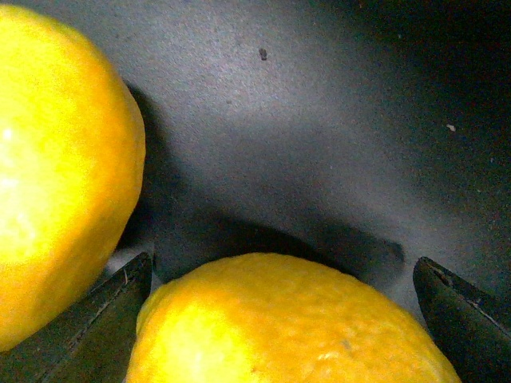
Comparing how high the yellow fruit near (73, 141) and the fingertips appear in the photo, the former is higher.
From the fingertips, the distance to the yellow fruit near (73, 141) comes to 7 centimetres.
